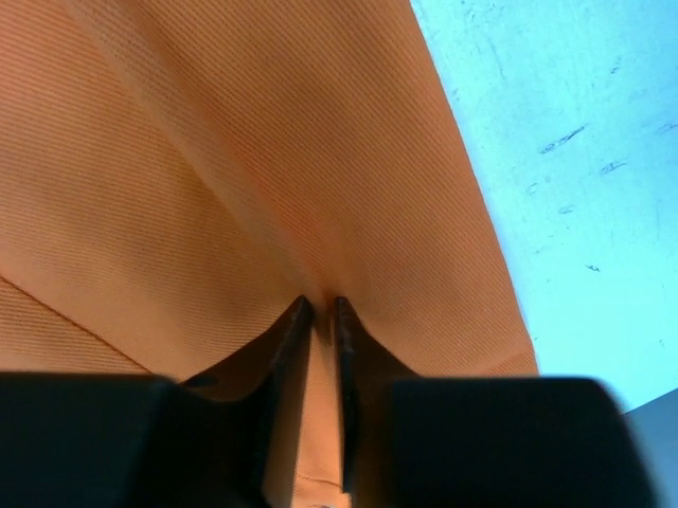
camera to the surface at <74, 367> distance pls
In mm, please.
Approximately 148 millimetres.
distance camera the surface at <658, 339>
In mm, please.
Approximately 204 millimetres.
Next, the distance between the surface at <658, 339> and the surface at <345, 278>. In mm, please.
Approximately 169 millimetres.
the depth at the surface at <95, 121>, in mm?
Approximately 109 millimetres.
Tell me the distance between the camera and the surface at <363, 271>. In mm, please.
Approximately 149 millimetres.
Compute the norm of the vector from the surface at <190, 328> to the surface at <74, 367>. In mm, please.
Approximately 43 millimetres.
